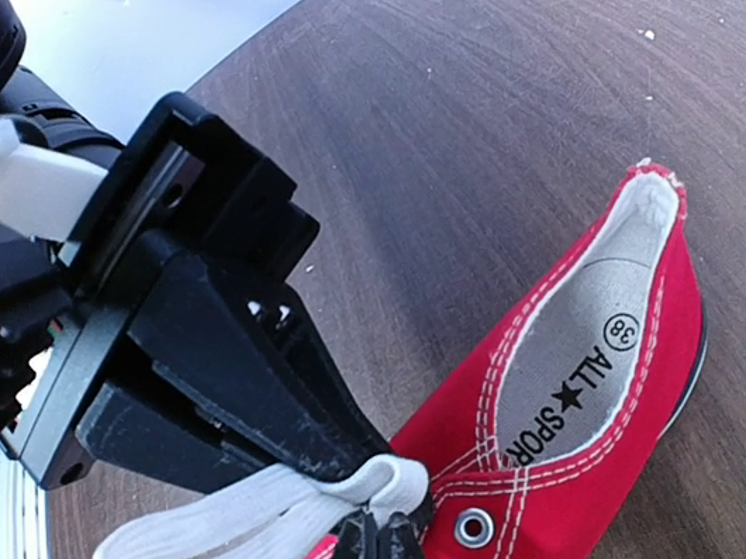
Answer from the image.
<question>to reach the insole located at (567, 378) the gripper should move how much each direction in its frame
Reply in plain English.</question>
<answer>The TCP reaches the insole located at (567, 378) after a tool-frame translation of 5.2 centimetres to the right, 1.3 centimetres up and 3.8 centimetres forward.</answer>
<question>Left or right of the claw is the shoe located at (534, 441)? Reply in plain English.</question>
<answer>The lateral correction needed for the shoe located at (534, 441) is to the right.</answer>
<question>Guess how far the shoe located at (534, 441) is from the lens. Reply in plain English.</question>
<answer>In camera coordinates, the shoe located at (534, 441) has a depth of 11.7 centimetres.</answer>
